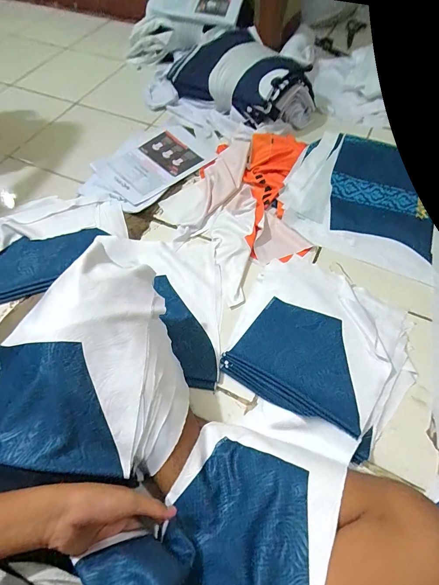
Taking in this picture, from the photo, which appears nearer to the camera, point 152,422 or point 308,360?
point 152,422

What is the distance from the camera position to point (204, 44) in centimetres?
108.5

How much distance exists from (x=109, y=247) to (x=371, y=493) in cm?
66.0

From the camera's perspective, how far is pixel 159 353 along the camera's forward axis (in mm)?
464

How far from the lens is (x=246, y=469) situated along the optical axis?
1.391 feet

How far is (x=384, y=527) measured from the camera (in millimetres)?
345

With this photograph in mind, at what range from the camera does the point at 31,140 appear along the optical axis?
1.05m

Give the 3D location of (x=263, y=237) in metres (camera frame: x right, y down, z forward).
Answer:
(0.103, -0.127, 0.745)

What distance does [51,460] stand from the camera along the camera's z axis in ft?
1.24

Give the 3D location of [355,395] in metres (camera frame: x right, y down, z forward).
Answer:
(0.232, 0.175, 0.551)

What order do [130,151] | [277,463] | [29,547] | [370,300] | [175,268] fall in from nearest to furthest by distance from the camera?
[29,547]
[277,463]
[370,300]
[175,268]
[130,151]

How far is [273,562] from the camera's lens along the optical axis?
33.9 centimetres

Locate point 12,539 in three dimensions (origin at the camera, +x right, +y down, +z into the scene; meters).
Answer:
(-0.191, 0.228, 0.297)

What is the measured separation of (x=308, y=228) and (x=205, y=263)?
261 millimetres

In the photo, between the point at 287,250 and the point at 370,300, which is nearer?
the point at 370,300

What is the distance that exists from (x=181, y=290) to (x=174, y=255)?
10.6 centimetres

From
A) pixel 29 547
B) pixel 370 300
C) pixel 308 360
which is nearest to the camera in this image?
pixel 29 547

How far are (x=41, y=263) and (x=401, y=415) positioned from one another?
79.2 cm

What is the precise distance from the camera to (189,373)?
58.0cm

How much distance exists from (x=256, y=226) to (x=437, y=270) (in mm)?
396

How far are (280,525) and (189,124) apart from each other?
101.9 cm

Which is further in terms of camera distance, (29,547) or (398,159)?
(398,159)

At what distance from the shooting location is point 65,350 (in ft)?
1.35
